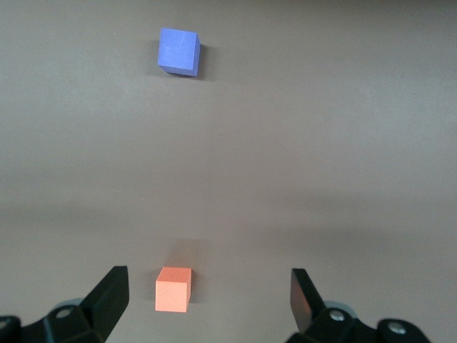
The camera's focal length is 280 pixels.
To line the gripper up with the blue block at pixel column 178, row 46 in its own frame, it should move 71 mm left and 232 mm up.
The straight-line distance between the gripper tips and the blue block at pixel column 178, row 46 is 399 mm.
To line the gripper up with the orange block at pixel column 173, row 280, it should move 95 mm left and 191 mm down.
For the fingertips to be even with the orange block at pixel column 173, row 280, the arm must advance 351 mm.
